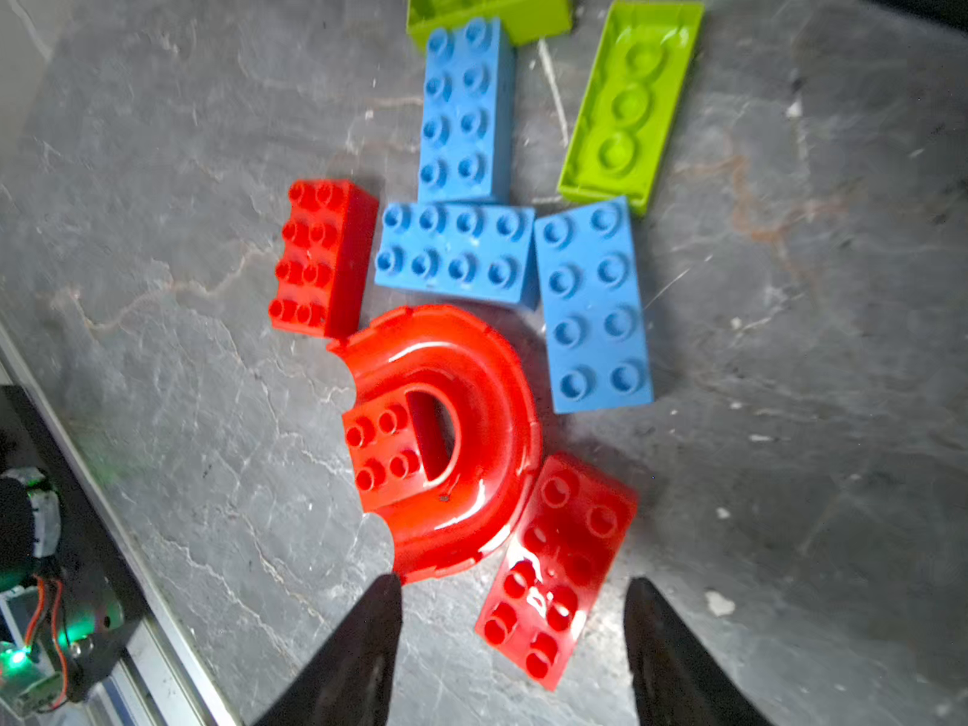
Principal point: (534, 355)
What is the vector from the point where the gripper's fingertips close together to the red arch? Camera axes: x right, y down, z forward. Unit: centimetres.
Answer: [-2.0, -4.1, 5.9]
